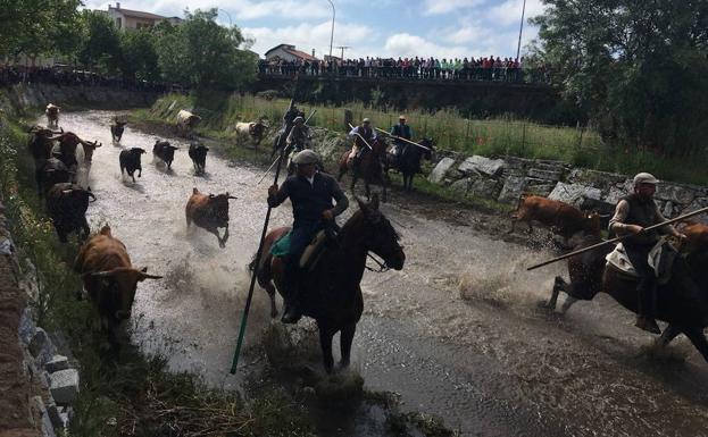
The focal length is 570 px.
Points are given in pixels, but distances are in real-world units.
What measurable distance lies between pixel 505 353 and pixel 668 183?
9750 millimetres

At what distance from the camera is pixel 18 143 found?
707 inches

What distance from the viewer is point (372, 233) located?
6.34 m

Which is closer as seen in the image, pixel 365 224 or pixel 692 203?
pixel 365 224

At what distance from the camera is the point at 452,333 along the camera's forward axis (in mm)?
8977

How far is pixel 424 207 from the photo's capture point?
57.5 ft

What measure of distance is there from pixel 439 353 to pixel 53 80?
1870 inches

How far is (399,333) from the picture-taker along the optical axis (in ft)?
29.2

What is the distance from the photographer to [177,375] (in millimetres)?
6578

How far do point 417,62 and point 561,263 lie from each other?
2974 centimetres

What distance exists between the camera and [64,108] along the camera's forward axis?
4169 cm

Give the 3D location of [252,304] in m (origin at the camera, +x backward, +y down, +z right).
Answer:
(-9.21, 1.40, -1.63)

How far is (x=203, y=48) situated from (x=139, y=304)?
116 feet

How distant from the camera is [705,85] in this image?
15.3 m

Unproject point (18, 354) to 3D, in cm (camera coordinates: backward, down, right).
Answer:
(-375, 90, -221)

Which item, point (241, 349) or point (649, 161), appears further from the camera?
point (649, 161)

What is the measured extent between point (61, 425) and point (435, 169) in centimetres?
1808

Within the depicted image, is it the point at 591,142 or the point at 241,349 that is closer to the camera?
the point at 241,349

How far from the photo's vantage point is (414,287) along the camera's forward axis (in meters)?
10.8

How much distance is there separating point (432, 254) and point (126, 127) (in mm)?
25915

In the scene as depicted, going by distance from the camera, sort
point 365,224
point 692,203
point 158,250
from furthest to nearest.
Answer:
point 692,203 > point 158,250 > point 365,224

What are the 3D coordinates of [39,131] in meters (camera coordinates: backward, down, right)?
(-15.99, -2.45, -8.83)

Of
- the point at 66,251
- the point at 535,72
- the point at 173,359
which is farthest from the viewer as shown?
the point at 535,72
